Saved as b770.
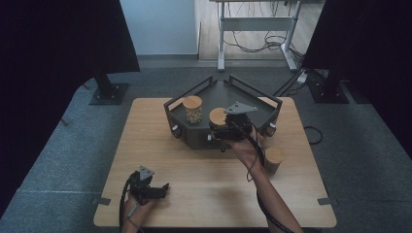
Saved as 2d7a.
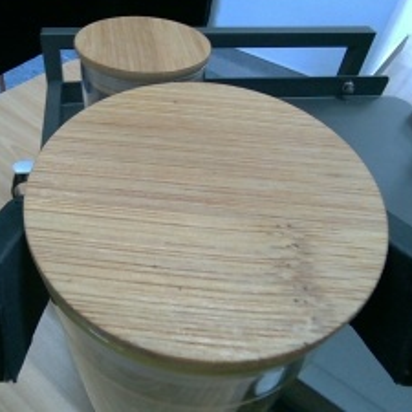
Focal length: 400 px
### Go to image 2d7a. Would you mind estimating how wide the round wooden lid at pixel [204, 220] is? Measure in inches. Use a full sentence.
A grasp on the round wooden lid at pixel [204, 220] requires a jaw opening of about 2 in.

